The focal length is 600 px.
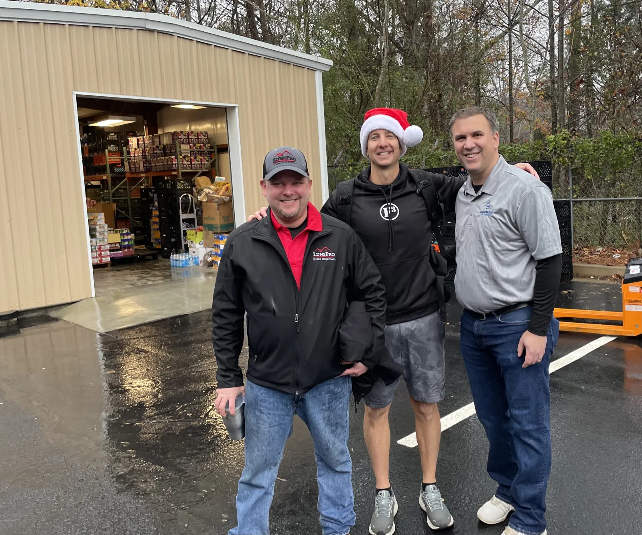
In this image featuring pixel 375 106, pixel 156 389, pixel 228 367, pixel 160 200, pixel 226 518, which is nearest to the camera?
pixel 228 367

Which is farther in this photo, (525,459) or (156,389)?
(156,389)

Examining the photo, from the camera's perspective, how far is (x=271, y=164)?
2660mm

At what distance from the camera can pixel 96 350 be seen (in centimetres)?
702

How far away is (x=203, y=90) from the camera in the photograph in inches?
431

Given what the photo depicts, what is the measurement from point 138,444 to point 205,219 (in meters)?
9.22

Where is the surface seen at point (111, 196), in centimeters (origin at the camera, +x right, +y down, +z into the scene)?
(-537, -181, 1544)

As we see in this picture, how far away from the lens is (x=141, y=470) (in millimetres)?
3906

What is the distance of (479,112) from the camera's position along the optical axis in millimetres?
2879

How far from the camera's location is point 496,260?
2805 mm

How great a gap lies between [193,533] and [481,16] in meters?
20.9

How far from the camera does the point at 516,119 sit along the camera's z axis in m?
26.9

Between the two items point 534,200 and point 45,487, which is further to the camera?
point 45,487

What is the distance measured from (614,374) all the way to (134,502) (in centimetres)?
417

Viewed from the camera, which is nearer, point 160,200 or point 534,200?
point 534,200

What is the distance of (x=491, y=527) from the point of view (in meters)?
3.09

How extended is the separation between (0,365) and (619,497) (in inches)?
238

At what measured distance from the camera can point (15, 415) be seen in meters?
5.00

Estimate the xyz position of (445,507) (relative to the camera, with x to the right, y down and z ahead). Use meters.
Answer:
(0.65, 1.25, 3.13)

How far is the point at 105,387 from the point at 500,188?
14.1ft

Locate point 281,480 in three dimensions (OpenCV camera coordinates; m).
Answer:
(-0.24, 1.30, 3.67)

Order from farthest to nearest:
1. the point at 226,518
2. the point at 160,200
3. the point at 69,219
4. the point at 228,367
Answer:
the point at 160,200 → the point at 69,219 → the point at 226,518 → the point at 228,367

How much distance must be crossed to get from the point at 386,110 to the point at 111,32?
800cm
